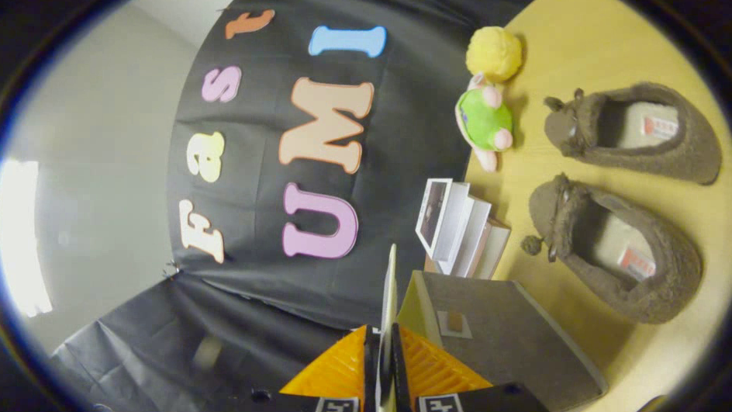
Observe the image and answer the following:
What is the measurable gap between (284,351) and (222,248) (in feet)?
2.020

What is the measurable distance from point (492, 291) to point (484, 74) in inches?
19.92

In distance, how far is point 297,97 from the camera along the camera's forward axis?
86.2 centimetres

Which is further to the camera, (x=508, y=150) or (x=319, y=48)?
(x=319, y=48)

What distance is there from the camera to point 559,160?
0.282 metres

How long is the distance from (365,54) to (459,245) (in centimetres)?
83.4

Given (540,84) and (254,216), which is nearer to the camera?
(540,84)

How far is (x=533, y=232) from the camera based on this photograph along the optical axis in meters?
0.322

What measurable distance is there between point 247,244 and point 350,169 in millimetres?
593

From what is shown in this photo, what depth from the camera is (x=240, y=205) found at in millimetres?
995

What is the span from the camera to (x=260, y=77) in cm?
85.9

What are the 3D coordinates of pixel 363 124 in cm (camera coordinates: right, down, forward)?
(-1.3, -33.0, 85.6)

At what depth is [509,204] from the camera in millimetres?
421

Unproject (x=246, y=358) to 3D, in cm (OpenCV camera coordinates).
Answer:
(-46.7, 63.7, 70.8)

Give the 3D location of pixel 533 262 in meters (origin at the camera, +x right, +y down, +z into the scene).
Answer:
(0.244, 0.090, 0.305)

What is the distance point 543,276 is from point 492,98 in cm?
35.5

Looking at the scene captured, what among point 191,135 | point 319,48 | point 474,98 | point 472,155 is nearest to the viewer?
point 474,98

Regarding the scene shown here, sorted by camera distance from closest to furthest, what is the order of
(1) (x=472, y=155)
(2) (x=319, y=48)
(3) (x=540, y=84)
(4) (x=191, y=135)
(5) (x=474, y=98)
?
(3) (x=540, y=84)
(5) (x=474, y=98)
(1) (x=472, y=155)
(2) (x=319, y=48)
(4) (x=191, y=135)

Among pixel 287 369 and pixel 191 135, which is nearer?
pixel 287 369

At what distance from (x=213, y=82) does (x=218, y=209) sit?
0.688 metres

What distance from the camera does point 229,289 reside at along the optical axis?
3.457 feet

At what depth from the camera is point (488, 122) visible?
0.414 meters

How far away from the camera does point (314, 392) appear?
6.5 cm
